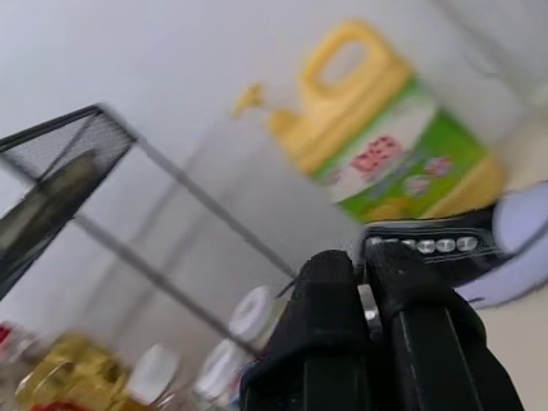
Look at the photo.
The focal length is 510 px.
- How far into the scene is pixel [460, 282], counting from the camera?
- 386 mm.
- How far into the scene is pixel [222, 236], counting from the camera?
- 645 mm.
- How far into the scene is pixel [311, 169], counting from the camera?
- 487 mm.
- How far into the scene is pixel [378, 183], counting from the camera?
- 479 mm.
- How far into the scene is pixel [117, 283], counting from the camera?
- 655 mm.
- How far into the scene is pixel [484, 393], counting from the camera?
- 61 mm.
